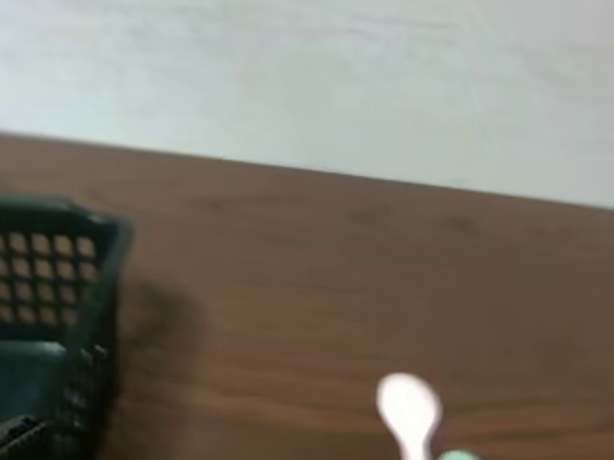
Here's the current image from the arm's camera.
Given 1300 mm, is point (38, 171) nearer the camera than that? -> yes
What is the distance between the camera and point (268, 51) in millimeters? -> 565 mm
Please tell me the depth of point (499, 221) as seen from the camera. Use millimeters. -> 559 mm
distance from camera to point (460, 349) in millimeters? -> 389 mm
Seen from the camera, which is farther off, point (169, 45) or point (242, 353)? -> point (169, 45)
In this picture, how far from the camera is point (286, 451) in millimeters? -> 305 mm
